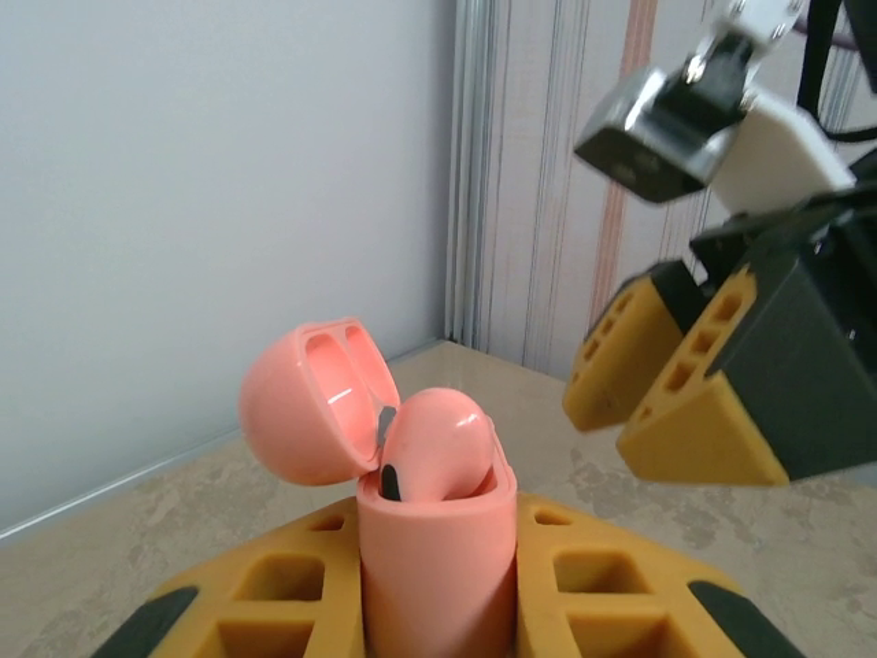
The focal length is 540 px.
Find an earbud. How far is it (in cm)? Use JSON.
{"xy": [440, 446], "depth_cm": 6.9}
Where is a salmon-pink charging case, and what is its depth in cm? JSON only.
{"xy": [440, 592], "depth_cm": 6.2}
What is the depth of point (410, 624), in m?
0.063
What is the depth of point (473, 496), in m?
0.071
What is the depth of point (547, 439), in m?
0.647
